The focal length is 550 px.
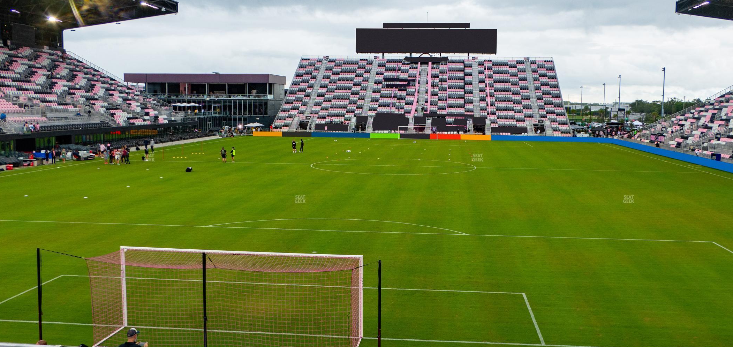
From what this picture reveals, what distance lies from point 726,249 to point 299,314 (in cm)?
1497

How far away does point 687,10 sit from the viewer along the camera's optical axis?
183 feet

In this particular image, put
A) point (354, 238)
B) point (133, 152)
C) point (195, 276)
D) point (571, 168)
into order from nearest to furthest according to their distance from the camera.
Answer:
point (195, 276), point (354, 238), point (571, 168), point (133, 152)

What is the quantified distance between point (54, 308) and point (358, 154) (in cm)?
3986

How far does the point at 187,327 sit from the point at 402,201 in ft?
52.9

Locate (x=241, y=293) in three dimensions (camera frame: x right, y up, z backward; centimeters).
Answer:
(-332, -319, -1471)

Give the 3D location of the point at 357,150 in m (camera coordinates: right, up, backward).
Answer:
(-0.87, 2.38, -57.22)

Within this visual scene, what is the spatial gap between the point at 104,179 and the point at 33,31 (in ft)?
154

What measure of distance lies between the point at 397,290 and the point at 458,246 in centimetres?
489

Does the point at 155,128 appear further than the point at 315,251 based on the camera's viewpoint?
Yes

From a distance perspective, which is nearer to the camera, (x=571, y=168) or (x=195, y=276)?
(x=195, y=276)

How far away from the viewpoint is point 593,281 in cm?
1519

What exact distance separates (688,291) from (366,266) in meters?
9.02

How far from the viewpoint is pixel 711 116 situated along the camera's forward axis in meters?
61.0

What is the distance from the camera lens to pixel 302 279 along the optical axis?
16.0 meters

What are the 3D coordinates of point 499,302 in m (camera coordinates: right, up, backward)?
(3.39, -3.28, -13.80)

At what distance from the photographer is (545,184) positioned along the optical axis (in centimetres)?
3354

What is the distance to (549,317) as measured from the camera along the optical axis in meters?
12.8

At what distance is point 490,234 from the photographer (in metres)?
20.6

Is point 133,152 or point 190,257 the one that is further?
point 133,152

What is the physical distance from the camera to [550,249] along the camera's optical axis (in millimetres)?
18493

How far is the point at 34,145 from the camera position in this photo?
4850cm

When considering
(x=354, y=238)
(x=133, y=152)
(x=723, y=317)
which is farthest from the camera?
(x=133, y=152)
